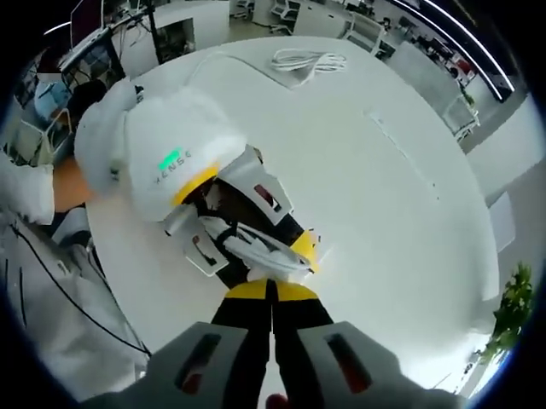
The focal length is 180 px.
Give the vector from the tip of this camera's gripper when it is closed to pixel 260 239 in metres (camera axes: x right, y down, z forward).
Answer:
(-0.020, -0.027, 0.008)

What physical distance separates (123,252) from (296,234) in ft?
0.745

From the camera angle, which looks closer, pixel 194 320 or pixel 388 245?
pixel 194 320

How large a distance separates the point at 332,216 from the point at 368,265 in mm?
91

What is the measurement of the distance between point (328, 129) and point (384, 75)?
547mm

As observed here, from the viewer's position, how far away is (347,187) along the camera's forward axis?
25.4 cm

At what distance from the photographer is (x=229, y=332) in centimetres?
5.5

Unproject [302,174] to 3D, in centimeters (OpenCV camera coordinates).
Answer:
(4.2, -4.1, 24.9)

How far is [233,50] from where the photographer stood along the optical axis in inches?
14.28

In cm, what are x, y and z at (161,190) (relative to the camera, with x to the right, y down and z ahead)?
(-4.5, -0.5, 6.4)

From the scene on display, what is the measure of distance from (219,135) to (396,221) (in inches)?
11.76

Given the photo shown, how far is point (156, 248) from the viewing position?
0.187m

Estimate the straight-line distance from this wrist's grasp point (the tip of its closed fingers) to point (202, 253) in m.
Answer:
0.069

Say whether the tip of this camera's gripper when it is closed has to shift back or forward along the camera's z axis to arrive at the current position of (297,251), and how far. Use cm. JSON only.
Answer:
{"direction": "forward", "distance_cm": 2.1}

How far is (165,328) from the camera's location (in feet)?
0.506

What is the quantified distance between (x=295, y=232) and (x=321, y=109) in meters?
0.269

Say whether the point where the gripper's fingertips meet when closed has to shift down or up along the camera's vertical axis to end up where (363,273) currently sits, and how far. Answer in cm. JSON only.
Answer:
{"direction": "down", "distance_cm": 4.3}

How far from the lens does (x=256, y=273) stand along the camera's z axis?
0.130 meters

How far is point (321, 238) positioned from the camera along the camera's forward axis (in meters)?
0.223

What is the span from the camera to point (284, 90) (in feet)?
1.024

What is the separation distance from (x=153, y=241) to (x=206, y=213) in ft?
0.398

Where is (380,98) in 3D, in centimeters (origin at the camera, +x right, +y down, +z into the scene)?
(31.0, -30.0, 38.0)

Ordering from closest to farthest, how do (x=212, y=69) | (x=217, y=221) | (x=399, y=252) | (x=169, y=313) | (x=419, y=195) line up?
(x=217, y=221) < (x=169, y=313) < (x=399, y=252) < (x=419, y=195) < (x=212, y=69)

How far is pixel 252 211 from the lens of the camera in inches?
5.83

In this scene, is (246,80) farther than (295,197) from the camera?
Yes

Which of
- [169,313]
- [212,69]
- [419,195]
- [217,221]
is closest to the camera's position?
[217,221]

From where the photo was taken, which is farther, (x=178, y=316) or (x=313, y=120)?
(x=313, y=120)
